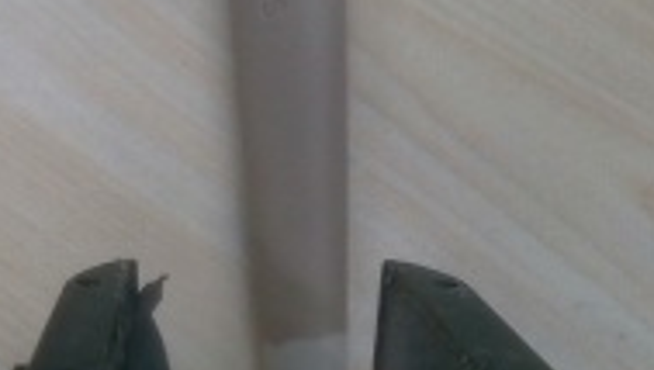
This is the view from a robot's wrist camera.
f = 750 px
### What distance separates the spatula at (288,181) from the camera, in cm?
15.6 cm, roughly.

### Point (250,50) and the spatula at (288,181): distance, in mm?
Looks like 30 mm.

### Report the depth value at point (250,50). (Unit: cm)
Approximately 16.3 cm.

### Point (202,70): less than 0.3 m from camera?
yes

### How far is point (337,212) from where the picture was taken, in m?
The depth is 0.157 m.

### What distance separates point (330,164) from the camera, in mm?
159 mm from the camera.

